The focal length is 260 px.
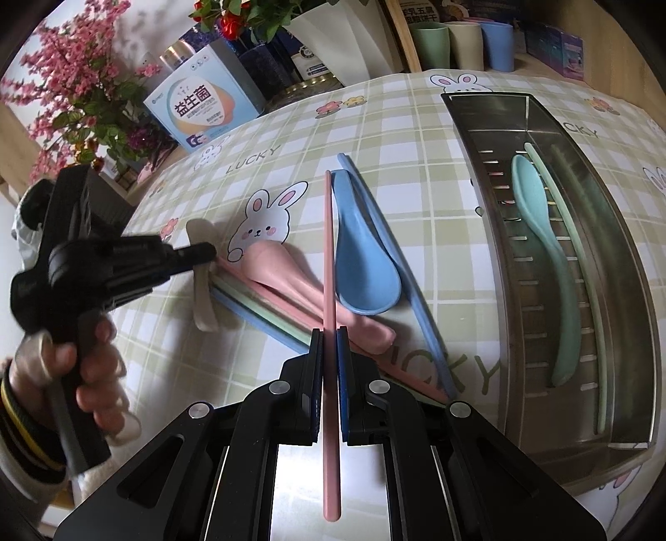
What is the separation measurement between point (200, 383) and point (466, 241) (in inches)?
8.54

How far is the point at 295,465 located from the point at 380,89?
43.9cm

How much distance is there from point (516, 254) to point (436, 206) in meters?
0.07

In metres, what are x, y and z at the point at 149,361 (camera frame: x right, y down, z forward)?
(-0.186, 0.088, 0.210)

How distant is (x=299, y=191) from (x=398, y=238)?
0.380 feet

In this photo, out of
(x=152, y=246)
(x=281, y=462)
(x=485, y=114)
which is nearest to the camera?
(x=281, y=462)

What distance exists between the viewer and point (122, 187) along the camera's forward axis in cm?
92.3

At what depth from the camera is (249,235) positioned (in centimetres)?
23.4

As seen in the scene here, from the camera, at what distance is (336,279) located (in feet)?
0.51

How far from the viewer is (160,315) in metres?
0.24

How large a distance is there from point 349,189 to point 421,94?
0.22 meters

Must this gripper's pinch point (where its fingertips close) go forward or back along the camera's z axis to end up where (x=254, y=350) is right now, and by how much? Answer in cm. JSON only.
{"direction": "forward", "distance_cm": 3.9}

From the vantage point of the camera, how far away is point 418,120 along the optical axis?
0.752 feet

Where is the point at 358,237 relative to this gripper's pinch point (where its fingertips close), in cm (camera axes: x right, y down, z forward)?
(1.8, -6.1, 3.6)

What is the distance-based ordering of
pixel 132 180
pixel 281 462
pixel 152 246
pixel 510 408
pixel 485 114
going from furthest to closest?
pixel 132 180 > pixel 485 114 > pixel 152 246 > pixel 281 462 > pixel 510 408

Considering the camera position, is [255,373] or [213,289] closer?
[255,373]

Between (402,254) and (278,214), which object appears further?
(278,214)

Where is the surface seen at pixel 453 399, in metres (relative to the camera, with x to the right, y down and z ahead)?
(0.063, 0.061, 0.107)

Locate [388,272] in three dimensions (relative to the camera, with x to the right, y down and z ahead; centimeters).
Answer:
(3.5, -0.2, 14.5)

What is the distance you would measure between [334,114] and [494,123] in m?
0.21

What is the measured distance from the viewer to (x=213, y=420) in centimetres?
6.2

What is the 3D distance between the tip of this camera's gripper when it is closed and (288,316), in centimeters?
4.9

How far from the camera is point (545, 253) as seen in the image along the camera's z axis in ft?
0.39

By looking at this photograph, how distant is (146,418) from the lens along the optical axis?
17.6 cm

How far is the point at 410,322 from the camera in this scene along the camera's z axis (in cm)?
13.7

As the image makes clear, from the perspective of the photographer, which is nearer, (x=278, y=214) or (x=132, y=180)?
(x=278, y=214)

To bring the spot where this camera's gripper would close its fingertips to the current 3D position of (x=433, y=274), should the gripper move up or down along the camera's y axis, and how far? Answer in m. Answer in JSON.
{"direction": "up", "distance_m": 0.038}
